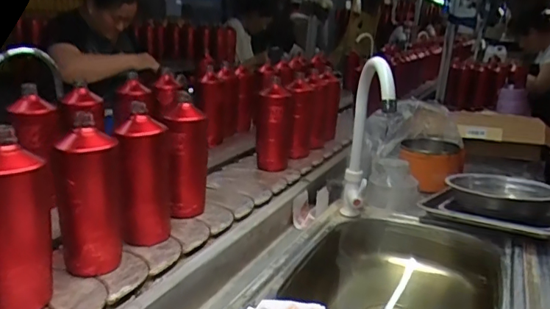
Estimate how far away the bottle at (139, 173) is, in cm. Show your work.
Edges: (139, 101), (143, 246)
Real span: about 21.7 cm
Apparent span = sqrt((143 - 139)^2 + (246 - 101)^2) = 145 px
Focal length: about 490 px
Distance = focal length * real span / apparent span = 490 * 21.7 / 145 = 73.3 cm
